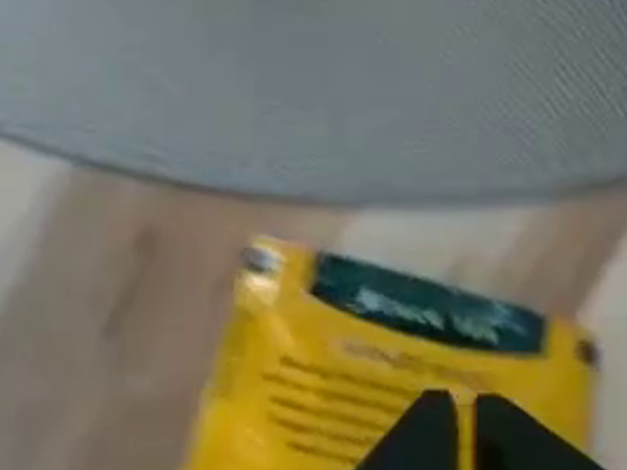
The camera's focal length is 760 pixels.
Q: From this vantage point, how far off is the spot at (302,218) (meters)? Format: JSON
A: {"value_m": 0.128}
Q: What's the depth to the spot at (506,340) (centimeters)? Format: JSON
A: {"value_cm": 12.5}
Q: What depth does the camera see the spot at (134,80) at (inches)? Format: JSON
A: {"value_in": 5.0}
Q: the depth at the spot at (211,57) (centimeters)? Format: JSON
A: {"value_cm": 12.9}
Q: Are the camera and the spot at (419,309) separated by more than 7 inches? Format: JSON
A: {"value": false}
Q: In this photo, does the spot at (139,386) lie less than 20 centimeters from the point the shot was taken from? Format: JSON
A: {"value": true}
